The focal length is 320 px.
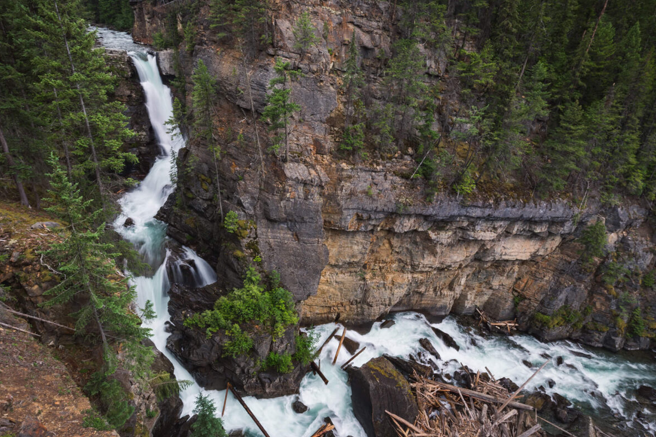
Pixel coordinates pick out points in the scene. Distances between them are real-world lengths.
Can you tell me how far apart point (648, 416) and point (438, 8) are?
29.1 metres

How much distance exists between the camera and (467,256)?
25.0 meters

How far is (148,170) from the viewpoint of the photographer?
25.0 meters

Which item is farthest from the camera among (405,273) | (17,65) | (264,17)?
(405,273)

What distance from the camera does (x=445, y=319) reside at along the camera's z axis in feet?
87.0

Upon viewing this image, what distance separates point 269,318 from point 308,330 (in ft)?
18.1

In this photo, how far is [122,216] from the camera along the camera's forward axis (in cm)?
2102

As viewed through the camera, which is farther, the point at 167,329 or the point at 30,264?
the point at 167,329

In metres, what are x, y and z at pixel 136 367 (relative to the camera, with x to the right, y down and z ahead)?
(-7.02, 5.41, 10.62)

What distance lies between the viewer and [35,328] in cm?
1022

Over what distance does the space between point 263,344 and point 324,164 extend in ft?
36.8

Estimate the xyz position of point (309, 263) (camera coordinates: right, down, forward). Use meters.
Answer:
(-1.35, 2.81, 19.44)

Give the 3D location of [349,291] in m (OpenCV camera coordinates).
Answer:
(1.29, 5.15, 22.69)

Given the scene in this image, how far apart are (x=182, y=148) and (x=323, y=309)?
15573 millimetres

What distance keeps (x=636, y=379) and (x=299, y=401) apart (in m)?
23.8

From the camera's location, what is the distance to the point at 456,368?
22251mm

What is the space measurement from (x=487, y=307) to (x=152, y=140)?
3164 cm

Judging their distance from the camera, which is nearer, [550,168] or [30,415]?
[30,415]

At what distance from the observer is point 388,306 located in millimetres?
24249

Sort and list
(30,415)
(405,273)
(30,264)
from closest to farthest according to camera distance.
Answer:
1. (30,415)
2. (30,264)
3. (405,273)

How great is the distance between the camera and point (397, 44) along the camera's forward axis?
22.8 metres

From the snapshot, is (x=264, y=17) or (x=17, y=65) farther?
(x=264, y=17)

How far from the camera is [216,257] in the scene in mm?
20825
